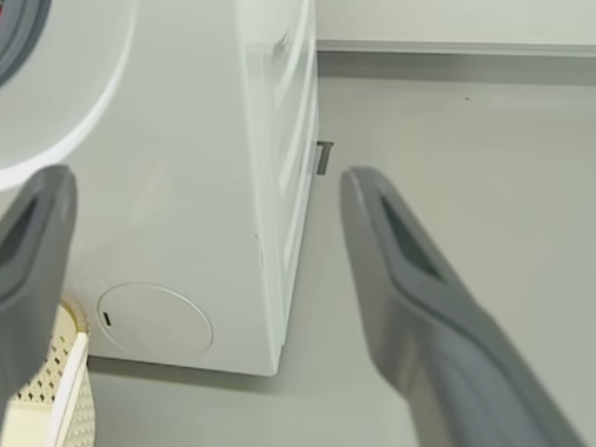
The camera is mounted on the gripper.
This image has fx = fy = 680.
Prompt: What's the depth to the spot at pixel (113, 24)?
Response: 45.5 cm

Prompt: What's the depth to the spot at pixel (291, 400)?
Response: 68.1 cm

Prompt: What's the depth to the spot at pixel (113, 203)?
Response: 54.4 cm

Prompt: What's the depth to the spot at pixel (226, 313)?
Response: 61.7 cm

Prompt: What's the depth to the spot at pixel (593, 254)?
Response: 84.4 cm

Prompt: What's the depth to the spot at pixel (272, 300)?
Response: 61.7 cm

